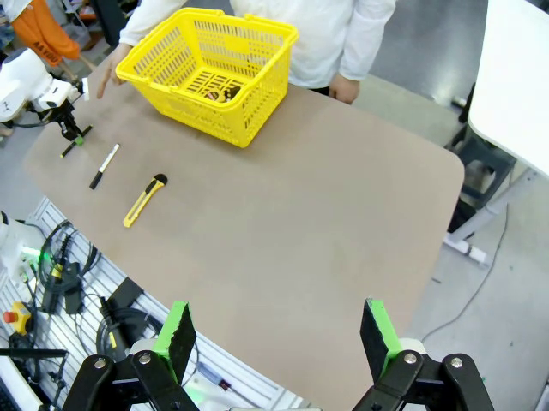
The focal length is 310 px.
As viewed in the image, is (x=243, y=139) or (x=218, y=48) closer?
(x=243, y=139)

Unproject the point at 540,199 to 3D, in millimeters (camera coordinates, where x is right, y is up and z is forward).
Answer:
(1673, 84, 1445)

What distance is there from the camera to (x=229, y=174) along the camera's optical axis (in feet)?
2.167

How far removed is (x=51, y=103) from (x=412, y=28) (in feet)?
8.316

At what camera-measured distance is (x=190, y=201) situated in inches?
25.49

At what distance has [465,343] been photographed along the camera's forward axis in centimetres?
124.5

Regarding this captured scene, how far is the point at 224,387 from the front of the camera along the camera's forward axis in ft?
2.011

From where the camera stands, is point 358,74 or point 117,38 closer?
point 358,74

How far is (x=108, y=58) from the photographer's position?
3.020ft

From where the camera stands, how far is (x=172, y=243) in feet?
2.021

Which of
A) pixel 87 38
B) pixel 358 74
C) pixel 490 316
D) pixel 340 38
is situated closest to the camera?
pixel 340 38

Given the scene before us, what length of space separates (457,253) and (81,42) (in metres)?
3.690

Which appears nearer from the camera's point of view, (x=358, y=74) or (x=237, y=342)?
(x=237, y=342)

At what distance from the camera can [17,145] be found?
216.5 centimetres

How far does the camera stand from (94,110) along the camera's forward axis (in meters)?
0.814

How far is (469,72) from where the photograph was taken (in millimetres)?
1851

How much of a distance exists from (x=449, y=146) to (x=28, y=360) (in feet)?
7.101

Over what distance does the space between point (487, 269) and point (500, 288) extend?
0.133 m

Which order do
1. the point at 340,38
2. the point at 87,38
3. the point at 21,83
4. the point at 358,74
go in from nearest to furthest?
the point at 21,83
the point at 340,38
the point at 358,74
the point at 87,38

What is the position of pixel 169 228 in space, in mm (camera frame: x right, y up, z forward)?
(-221, -33, 630)

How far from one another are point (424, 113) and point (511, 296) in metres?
1.222

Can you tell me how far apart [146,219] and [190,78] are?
1.337 ft

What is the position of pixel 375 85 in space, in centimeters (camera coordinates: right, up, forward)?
(65.8, 83.6, 185.7)
